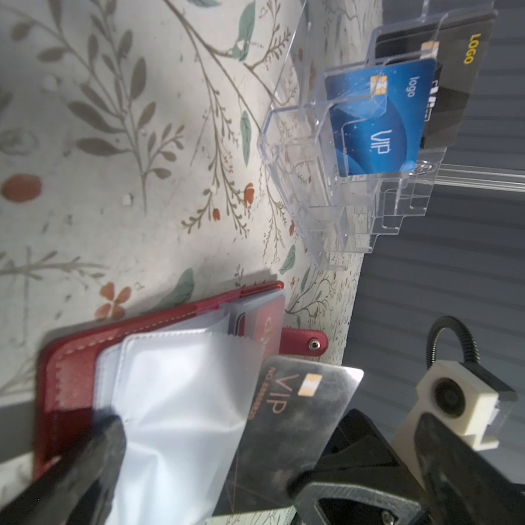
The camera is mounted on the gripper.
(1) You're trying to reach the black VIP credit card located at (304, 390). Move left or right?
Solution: right
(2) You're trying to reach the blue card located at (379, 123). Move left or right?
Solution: right
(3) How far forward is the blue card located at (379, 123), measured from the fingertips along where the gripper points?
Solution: 5.2 in
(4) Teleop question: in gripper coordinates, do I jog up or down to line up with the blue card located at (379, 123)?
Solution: up
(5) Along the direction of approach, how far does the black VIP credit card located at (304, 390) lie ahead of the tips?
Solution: 0.8 in
